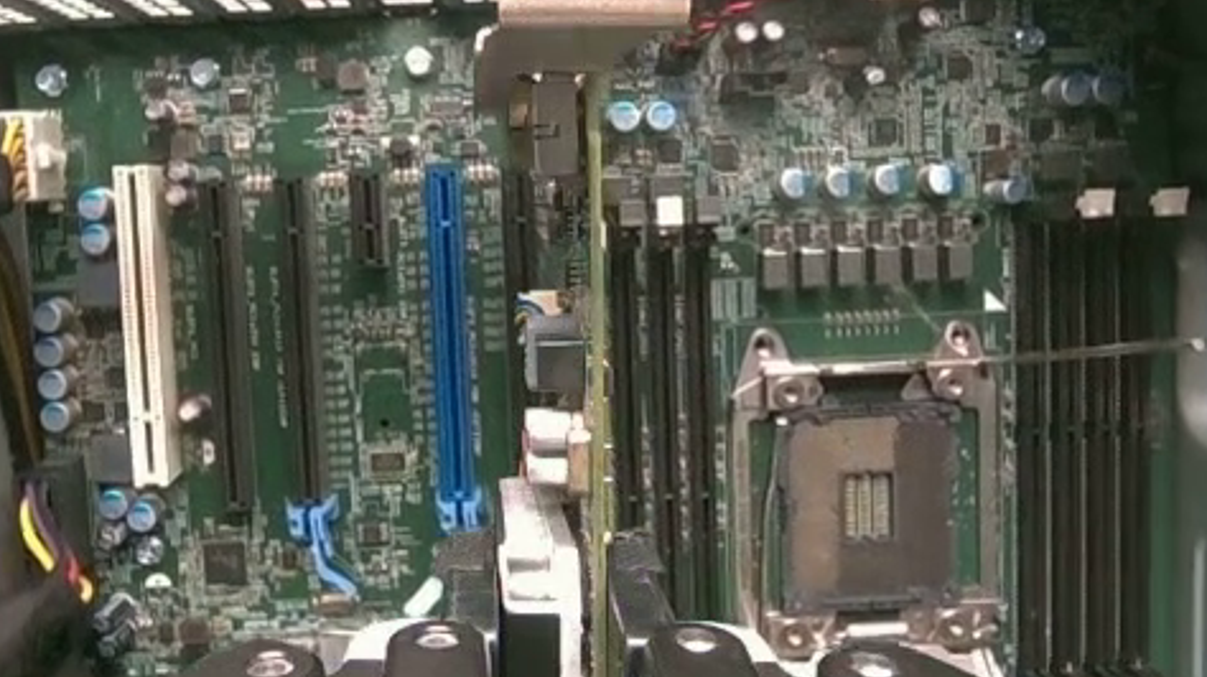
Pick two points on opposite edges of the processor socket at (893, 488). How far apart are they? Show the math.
Actual size ≈ 7.9 cm
Opposite edges: (732, 493), (1004, 486)
Apparent size = √((1004 − 732)² + (493 − 486)²) = 272 px
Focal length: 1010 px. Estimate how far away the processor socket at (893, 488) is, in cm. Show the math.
Depth = focal length × actual size / apparent size = 1010 × 7.9 / 272 = 29.3 cm
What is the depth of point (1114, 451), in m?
0.282
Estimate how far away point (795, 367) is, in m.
0.278
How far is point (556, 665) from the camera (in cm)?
12.4
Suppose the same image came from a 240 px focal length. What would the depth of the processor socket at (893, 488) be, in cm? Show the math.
Depth = focal length × actual size / apparent size = 240 × 7.9 / 272 = 7.0 cm
